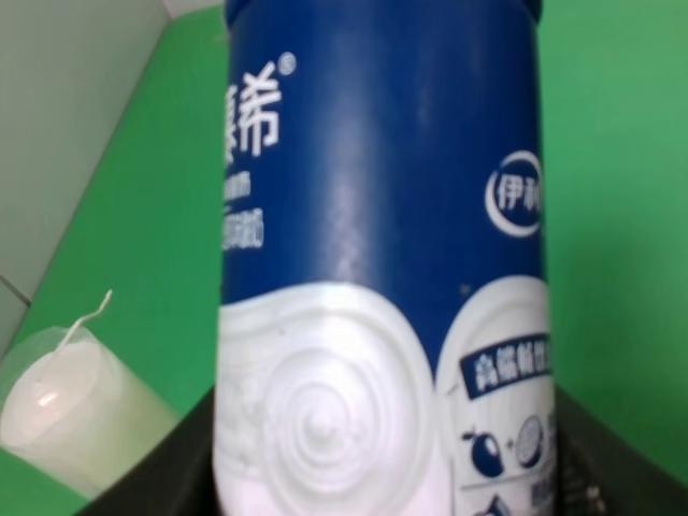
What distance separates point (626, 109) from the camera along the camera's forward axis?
318mm

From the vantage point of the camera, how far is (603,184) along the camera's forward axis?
0.300m

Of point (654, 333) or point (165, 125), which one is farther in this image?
point (165, 125)

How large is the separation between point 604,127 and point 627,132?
1.1 cm

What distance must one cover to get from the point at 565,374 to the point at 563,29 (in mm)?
201

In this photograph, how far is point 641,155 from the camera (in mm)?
302

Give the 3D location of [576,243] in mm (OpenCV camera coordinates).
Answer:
(104, -5, 289)

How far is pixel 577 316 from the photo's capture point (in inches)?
10.67

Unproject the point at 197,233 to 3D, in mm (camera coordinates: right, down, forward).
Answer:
(-95, -14, 433)

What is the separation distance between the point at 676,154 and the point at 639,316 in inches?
3.31

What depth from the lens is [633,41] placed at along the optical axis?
33.9 cm

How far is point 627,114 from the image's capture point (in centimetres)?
31.6

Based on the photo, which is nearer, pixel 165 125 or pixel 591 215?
pixel 591 215

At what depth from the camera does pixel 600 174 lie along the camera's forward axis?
11.95 inches

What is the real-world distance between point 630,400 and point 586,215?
87 millimetres

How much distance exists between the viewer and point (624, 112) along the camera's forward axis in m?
0.318

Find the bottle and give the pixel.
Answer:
(375, 269)

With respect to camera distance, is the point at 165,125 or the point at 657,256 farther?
the point at 165,125
